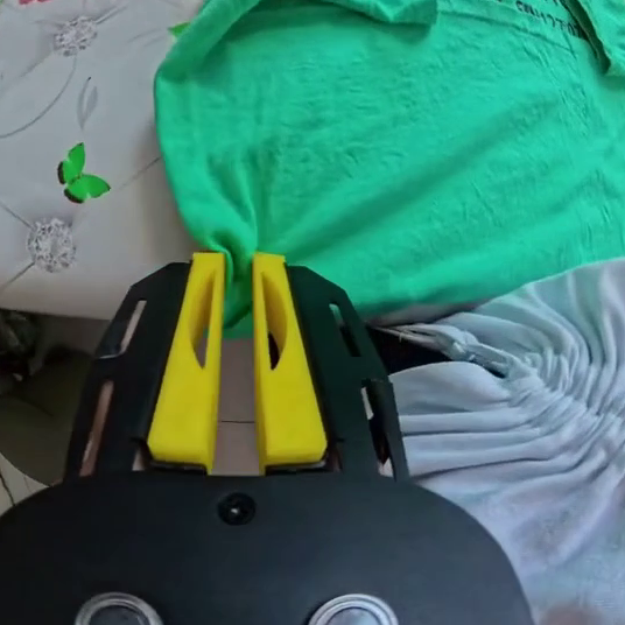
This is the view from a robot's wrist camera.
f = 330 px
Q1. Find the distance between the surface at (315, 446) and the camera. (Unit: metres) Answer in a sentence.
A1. The distance from the camera to the surface at (315, 446) is 0.070 m.

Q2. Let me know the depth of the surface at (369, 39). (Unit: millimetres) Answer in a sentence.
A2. Seen from the camera, the surface at (369, 39) lies at a depth of 204 mm.

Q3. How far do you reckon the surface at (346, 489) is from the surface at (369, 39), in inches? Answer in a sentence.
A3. distance from the surface at (346, 489) to the surface at (369, 39) is roughly 11.4 in

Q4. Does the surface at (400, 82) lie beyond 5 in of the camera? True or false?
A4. true

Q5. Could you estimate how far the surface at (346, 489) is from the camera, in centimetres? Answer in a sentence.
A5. The range from the camera to the surface at (346, 489) is 5.8 cm.

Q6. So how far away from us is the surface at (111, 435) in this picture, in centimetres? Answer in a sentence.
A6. The distance between the lens and the surface at (111, 435) is 6.0 cm.

